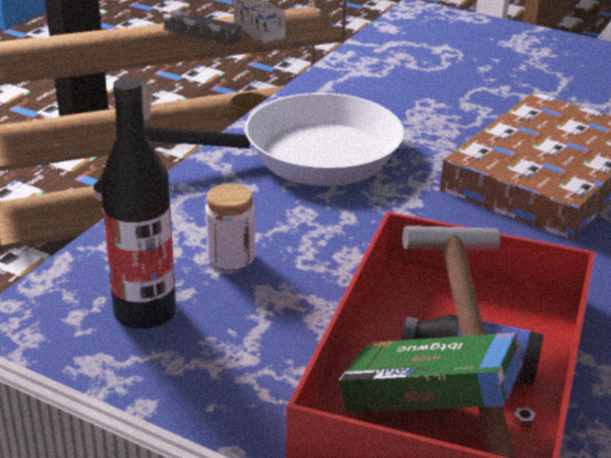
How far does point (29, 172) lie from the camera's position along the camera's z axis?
288.9cm

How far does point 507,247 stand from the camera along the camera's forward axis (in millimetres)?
1275

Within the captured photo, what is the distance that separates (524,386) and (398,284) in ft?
0.74

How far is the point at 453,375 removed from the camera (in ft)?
3.35

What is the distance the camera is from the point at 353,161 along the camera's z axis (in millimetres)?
1560

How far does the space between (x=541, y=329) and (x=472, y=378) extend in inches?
9.88

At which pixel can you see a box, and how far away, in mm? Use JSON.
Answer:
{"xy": [432, 374], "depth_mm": 1031}

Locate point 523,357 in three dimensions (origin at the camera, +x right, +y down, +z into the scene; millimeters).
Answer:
(236, 139, 1118)

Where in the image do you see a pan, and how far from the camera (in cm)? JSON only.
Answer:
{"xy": [309, 137], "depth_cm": 162.1}

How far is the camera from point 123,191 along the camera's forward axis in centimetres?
112.0

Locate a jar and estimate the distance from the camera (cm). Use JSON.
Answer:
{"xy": [230, 227], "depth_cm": 128.2}

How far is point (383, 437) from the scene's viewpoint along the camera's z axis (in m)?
0.99

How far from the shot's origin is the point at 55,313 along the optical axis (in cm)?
124.2

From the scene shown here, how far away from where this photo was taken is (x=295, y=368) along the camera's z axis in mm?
1169

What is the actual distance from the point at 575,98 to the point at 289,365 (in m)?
0.85

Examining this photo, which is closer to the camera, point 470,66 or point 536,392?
point 536,392

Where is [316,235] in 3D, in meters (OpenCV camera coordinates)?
(0.015, 0.008, 1.398)

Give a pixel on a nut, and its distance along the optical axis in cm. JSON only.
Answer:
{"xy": [522, 414], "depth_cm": 110.6}

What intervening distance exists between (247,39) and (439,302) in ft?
4.68

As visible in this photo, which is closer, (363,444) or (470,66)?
(363,444)

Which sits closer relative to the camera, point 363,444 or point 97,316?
point 363,444
